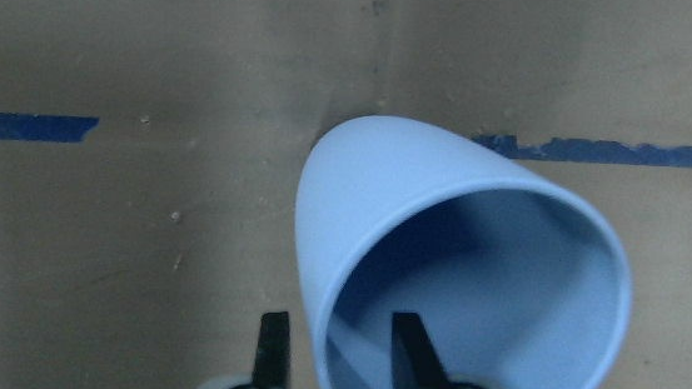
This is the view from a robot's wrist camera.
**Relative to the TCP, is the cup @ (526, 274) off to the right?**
yes

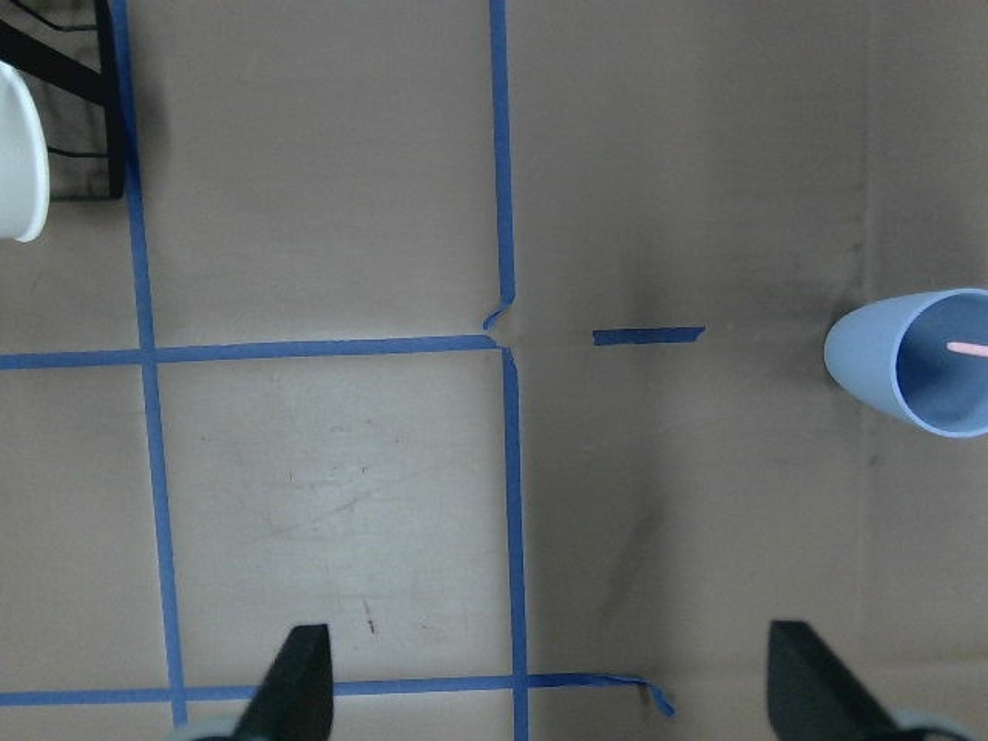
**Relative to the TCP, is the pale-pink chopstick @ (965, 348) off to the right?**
yes

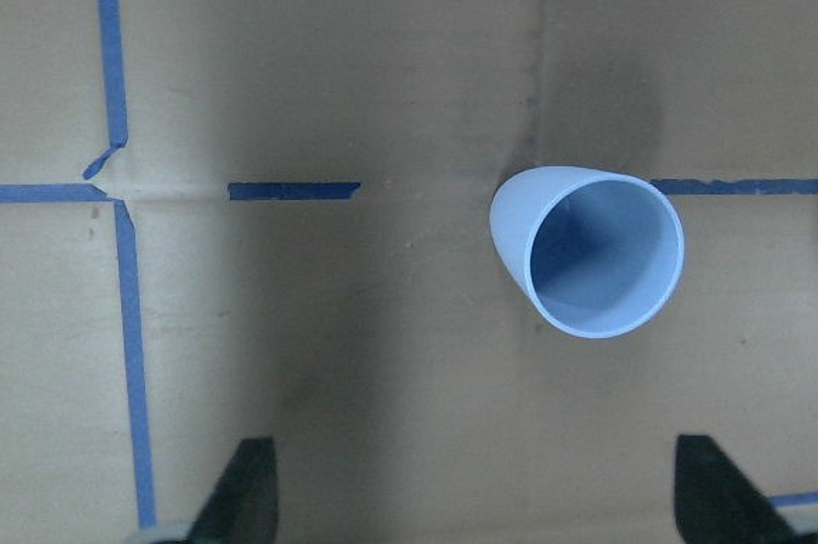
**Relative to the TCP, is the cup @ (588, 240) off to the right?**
yes

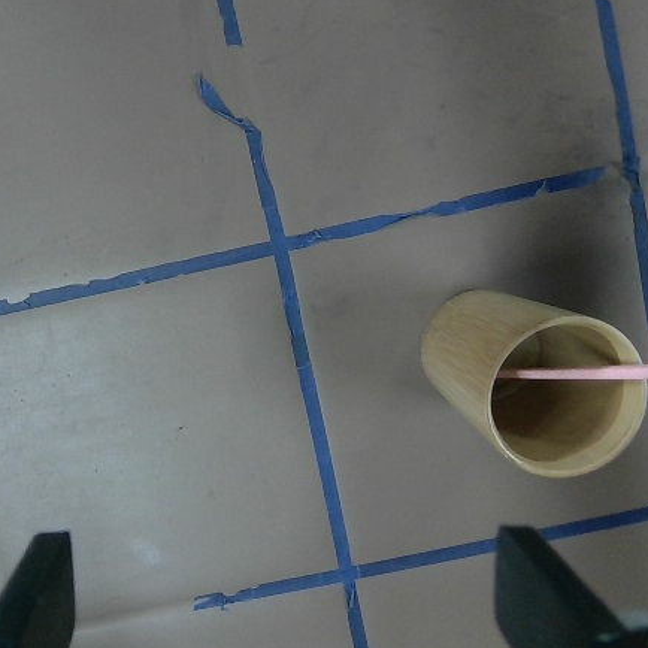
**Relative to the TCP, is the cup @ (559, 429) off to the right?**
yes

